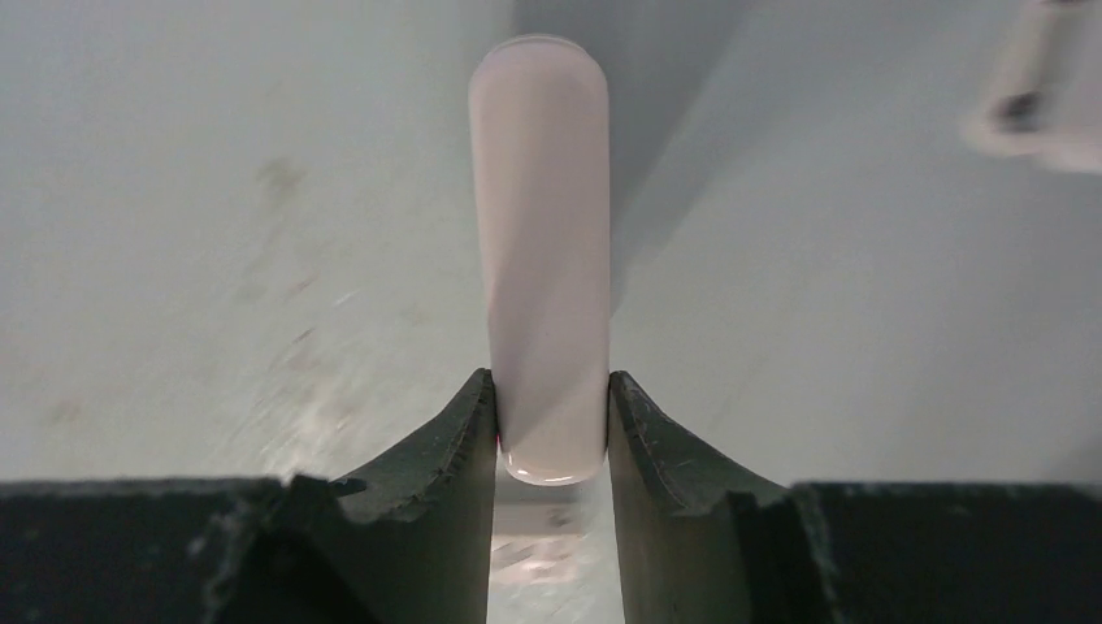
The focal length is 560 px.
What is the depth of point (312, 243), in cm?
17.0
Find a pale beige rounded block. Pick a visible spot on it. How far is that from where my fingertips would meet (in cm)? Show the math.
Where the fingertips would meet: at (552, 380), depth ≈ 14.9 cm
Pale beige rounded block: at (537, 83), depth ≈ 10.5 cm
Forward = object depth - fingertip depth = 10.5 - 14.9 = -4.4 cm
Right of the fingertips ≈ -0.3 cm
Down from the fingertips ≈ -6.1 cm
Distance = √(forward² + right² + down²) = √((-4.4)² + (-0.3)² + (-6.1)²) = 7.5 cm
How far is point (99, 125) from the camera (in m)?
0.150
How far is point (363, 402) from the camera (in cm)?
20.1
